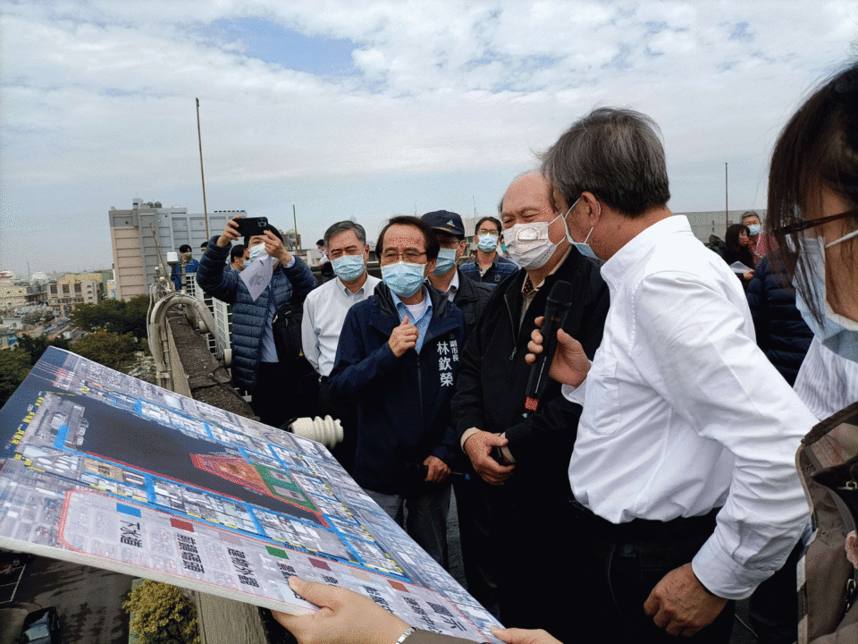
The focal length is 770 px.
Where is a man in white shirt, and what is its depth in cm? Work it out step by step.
Pixel: (333, 317)
Opposite edges: (340, 462), (342, 221)
Apparent size = √((342 − 340)² + (462 − 221)²) = 241 px
True size ≈ 78.6 cm
Depth = focal length × true size ÷ apparent size = 770 × 78.6 ÷ 241 = 251.1 cm
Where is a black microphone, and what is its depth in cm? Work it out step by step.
Pixel: (548, 341)
Opposite edges: (528, 410), (564, 282)
Apparent size = √((564 − 528)² + (410 − 282)²) = 133 px
True size ≈ 26.7 cm
Depth = focal length × true size ÷ apparent size = 770 × 26.7 ÷ 133 = 154.6 cm
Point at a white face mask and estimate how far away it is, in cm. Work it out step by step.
Pixel: (534, 241)
Opposite edges: (510, 256), (579, 199)
Apparent size = √((579 − 510)² + (256 − 199)²) = 89 px
True size ≈ 19.6 cm
Depth = focal length × true size ÷ apparent size = 770 × 19.6 ÷ 89 = 169.6 cm
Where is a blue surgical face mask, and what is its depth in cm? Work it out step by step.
Pixel: (584, 244)
Opposite edges: (572, 204), (596, 267)
Apparent size = √((596 − 572)² + (267 − 204)²) = 67 px
True size ≈ 12.6 cm
Depth = focal length × true size ÷ apparent size = 770 × 12.6 ÷ 67 = 144.8 cm
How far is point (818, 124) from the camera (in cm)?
86.6
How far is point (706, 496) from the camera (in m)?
1.193
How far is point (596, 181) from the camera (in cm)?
127.9
